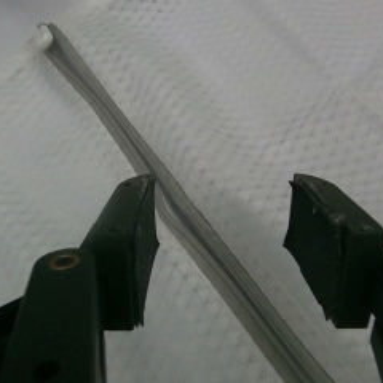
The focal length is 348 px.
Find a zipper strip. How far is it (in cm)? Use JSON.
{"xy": [185, 219], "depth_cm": 15.7}
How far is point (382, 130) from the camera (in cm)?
16.8
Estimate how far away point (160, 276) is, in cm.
14.9
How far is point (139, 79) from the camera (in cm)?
18.6
